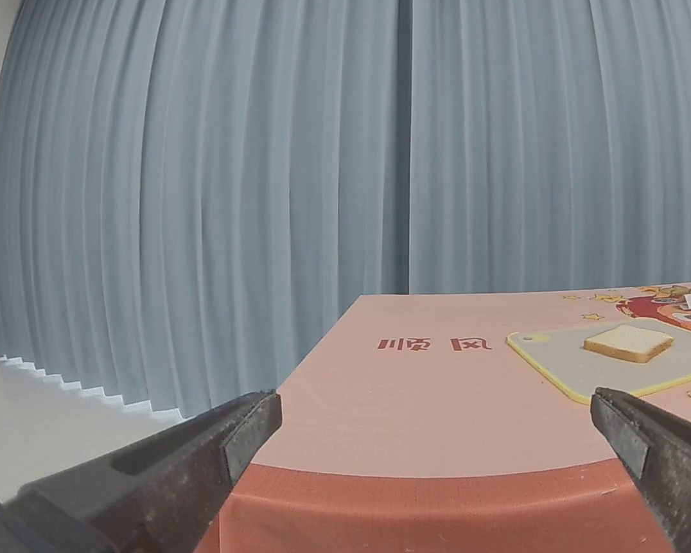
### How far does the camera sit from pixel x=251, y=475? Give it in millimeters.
Looks like 200 mm.

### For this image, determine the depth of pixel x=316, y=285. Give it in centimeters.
Roughly 129.8 cm.

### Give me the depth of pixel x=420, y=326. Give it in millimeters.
Roughly 496 mm.

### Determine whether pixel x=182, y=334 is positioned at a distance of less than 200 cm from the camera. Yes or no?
yes

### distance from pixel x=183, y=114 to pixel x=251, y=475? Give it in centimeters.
Just about 151.1 cm.

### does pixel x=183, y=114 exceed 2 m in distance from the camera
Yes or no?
no

